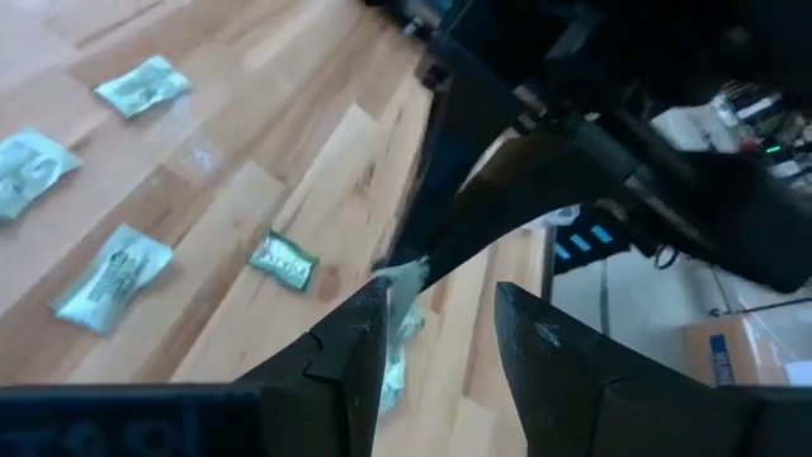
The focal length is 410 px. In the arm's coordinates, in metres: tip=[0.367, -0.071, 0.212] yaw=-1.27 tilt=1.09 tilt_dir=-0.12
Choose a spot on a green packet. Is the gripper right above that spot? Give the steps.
Green packet: at (133, 258)
Going straight down, the gripper lands at: (212, 416)
Gap right in the image ≈ -0.071 m
Gap up in the image ≈ 0.082 m
Image right, in the arm's axes = (cos(yaw), sin(yaw)) = (cos(-1.27), sin(-1.27)) = (0.296, -0.955)
Image up, in the arm's axes = (-sin(yaw), cos(yaw)) = (0.955, 0.296)
Move = gap right * image right + gap up * image up = -0.071 * (0.296, -0.955) + 0.082 * (0.955, 0.296) = (0.057, 0.092) m
Goal = tip + move = (0.367, -0.071) + (0.057, 0.092) = (0.424, 0.021) m
Length of the move = sqrt(0.057^2 + 0.092^2) = 0.108 m
Lined up (within 0.02 m)? 0.108 >= 0.02, so no
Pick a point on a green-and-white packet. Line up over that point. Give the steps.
Green-and-white packet: at (34, 159)
Going straight down, the gripper lands at: (212, 416)
Gap right in the image ≈ -0.138 m
Gap up in the image ≈ 0.126 m
Image right, in the arm's axes = (cos(yaw), sin(yaw)) = (cos(-1.27), sin(-1.27)) = (0.296, -0.955)
Image up, in the arm's axes = (-sin(yaw), cos(yaw)) = (0.955, 0.296)
Move = gap right * image right + gap up * image up = -0.138 * (0.296, -0.955) + 0.126 * (0.955, 0.296) = (0.079, 0.169) m
Goal = tip + move = (0.367, -0.071) + (0.079, 0.169) = (0.446, 0.098) m
Length of the move = sqrt(0.079^2 + 0.169^2) = 0.187 m
Lined up already (within 0.02 m)? 0.187 >= 0.02, so no
